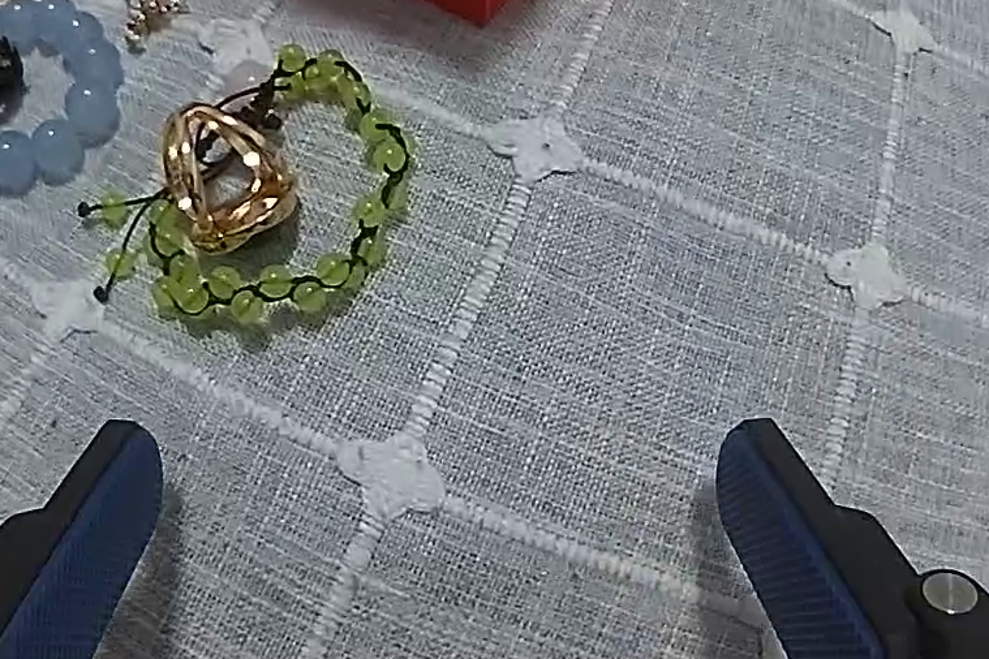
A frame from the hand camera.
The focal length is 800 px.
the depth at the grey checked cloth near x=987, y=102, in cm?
approximately 16.1 centimeters

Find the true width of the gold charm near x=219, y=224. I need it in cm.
approximately 2.2 centimeters

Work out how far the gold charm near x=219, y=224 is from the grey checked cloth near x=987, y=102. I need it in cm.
approximately 17.6 centimeters

